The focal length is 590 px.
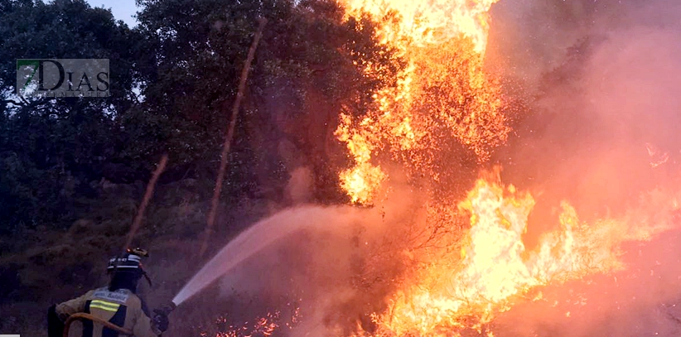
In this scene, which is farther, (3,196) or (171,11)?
(3,196)

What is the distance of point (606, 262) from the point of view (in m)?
12.3

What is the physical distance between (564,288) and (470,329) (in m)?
2.54

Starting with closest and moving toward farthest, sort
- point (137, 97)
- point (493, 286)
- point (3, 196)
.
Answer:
point (493, 286) → point (137, 97) → point (3, 196)

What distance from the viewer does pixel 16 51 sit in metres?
15.9

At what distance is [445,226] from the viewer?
12655 mm

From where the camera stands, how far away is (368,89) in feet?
40.0

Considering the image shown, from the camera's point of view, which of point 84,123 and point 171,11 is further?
point 84,123

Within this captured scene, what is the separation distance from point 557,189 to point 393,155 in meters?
4.90

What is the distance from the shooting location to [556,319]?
33.0 feet

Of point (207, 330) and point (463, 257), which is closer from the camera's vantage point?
point (207, 330)

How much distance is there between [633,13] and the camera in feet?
50.3

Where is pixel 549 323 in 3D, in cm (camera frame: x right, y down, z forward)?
(356, 263, 992)

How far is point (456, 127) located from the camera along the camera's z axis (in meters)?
13.4

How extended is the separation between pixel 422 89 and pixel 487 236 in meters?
3.48

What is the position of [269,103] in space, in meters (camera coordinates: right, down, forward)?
(-1.50, -1.40, 12.64)

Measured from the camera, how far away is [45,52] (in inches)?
610

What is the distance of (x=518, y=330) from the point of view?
9.71m

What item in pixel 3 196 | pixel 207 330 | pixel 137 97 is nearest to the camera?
pixel 207 330

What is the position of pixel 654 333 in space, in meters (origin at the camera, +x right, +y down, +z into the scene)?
(4.90, 2.58, 9.04)

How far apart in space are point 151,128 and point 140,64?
2.98m

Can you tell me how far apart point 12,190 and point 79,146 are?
99.6 inches

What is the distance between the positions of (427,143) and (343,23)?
328 cm
